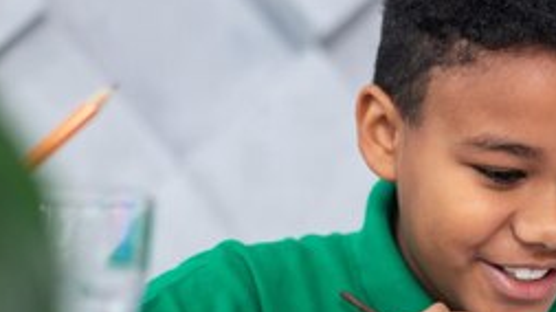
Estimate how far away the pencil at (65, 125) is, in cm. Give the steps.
Opposite edges: (27, 164), (112, 89)
Real size parallel to the image plane ≈ 4.1 cm
Apparent size = √((112 - 27)² + (164 - 89)²) = 113 px
Focal length ≈ 1460 px
Distance from the camera = focal length × real size / apparent size = 1460 × 4.1 / 113 = 53.0 cm
